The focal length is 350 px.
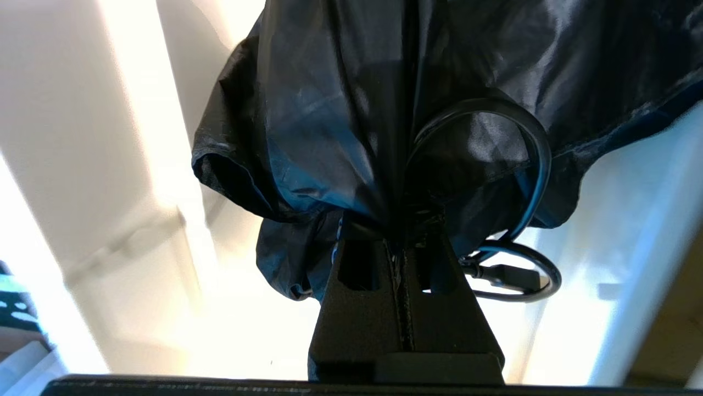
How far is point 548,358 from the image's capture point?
8.63 inches

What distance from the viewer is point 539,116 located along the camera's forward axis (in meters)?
0.11

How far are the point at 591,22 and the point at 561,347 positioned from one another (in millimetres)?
177

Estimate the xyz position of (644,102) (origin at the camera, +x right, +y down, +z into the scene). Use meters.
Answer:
(0.092, -0.031, 0.111)

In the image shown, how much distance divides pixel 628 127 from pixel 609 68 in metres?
0.02

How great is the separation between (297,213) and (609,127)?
10.7 centimetres

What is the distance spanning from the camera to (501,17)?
0.10 metres

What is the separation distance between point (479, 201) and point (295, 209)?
64mm

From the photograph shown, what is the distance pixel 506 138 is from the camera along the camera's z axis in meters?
0.11

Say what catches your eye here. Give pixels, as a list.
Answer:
- bunched umbrella fabric (384,110)

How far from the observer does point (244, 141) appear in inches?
4.69

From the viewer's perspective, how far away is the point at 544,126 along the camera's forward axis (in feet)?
0.37

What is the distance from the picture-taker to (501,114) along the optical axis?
0.350 feet

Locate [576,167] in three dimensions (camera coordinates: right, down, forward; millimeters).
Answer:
(79, -11, 124)

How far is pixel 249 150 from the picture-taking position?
0.391 feet
